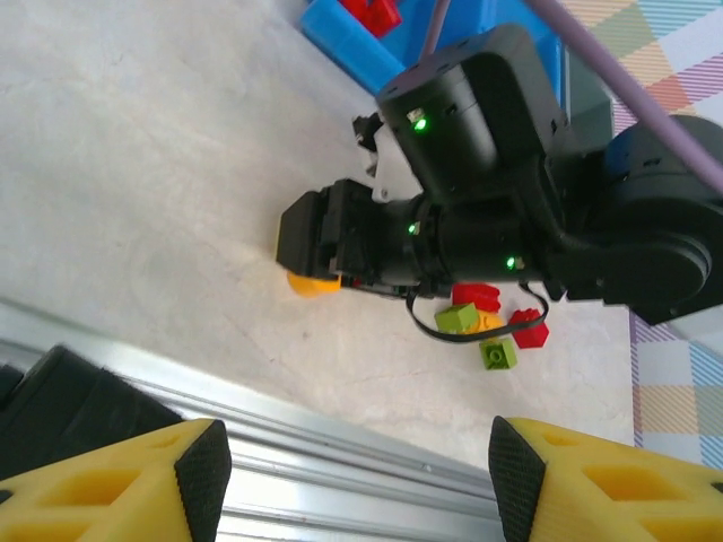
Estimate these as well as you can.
Query: Give me the side offset to the blue bin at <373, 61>, measured from the fingertips. [centimetres] No need to be exact. Write numbers in words.
Result: right two centimetres
Query: How far forward along the tool axis does the green brick at <498, 352> sit relative to the gripper's fingertips in centimetres? No need to be exact. Write numbers in words.
Result: thirty-four centimetres
Query: How far should I advance the hand so its fingertips are level with the blue bin in centimetres? No need to be exact. Write numbers in words.
Result: forty centimetres
